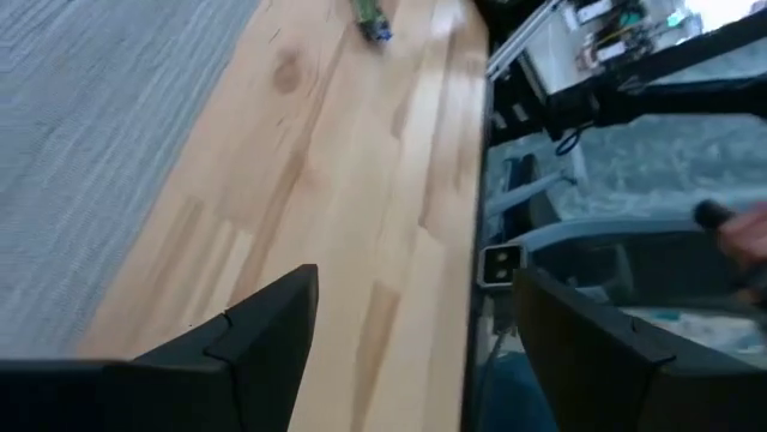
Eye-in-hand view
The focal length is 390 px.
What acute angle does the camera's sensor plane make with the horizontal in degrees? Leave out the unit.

53

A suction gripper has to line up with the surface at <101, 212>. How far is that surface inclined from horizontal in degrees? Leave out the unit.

0

